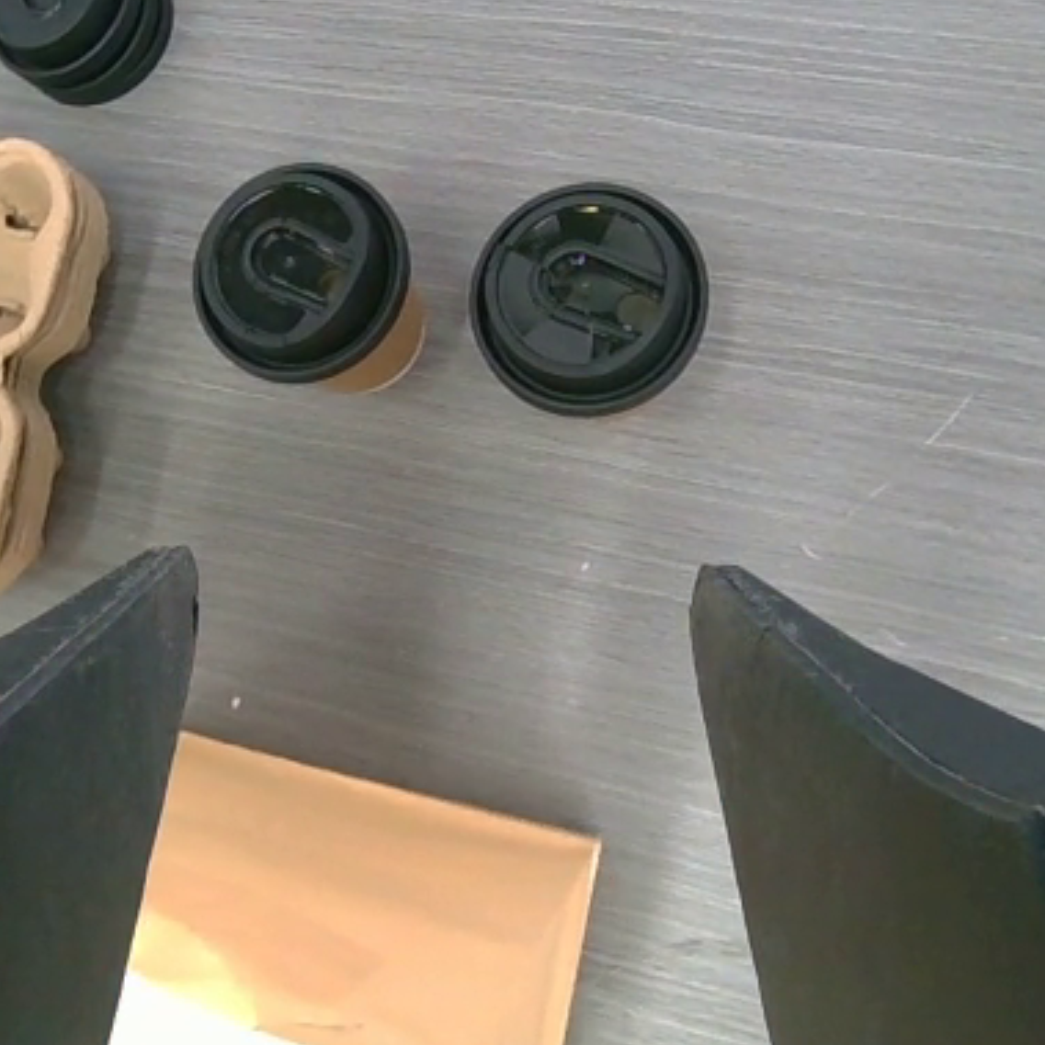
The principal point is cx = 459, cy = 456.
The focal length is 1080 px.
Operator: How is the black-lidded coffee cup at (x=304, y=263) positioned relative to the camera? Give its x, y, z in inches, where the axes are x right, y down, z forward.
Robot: [-2.4, -3.0, 16.5]
